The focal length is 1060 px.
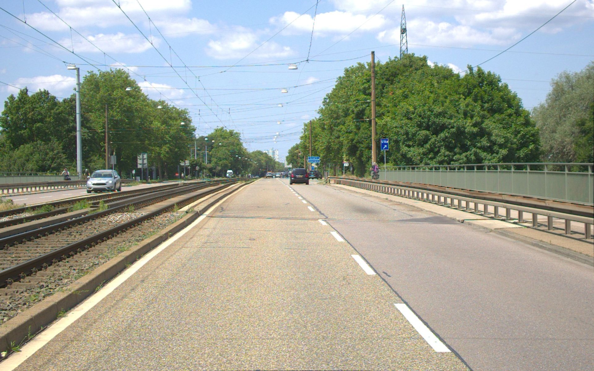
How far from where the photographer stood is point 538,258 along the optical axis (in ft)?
58.1

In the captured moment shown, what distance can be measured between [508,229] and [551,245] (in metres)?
3.91

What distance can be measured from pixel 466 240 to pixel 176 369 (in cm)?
1423

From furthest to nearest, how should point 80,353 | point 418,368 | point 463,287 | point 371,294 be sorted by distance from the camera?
1. point 463,287
2. point 371,294
3. point 80,353
4. point 418,368

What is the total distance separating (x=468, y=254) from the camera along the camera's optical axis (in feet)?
60.6

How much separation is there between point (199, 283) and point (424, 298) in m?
3.02

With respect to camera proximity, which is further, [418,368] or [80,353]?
[80,353]

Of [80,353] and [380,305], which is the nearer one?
[80,353]

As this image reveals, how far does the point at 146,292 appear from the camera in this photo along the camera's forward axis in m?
12.7

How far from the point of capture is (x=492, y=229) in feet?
80.9

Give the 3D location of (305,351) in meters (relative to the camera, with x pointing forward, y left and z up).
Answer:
(8.74, -0.08, -1.39)

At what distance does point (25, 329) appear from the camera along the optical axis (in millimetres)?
8975

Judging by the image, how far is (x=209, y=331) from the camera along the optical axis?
9740 mm

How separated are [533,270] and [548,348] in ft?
23.1

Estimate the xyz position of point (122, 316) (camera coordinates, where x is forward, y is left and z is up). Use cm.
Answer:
(1070, 174, -135)

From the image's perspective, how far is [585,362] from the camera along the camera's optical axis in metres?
8.39

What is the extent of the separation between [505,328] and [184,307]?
346cm

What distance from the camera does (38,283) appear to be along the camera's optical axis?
13208 mm

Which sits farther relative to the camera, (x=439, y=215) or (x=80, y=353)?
(x=439, y=215)

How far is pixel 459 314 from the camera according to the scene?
36.3 ft

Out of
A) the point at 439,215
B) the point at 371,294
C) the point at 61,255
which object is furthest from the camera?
the point at 439,215

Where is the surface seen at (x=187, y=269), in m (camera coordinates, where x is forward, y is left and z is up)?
(15.36, 1.56, -1.26)

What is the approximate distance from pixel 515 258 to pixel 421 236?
16.6ft
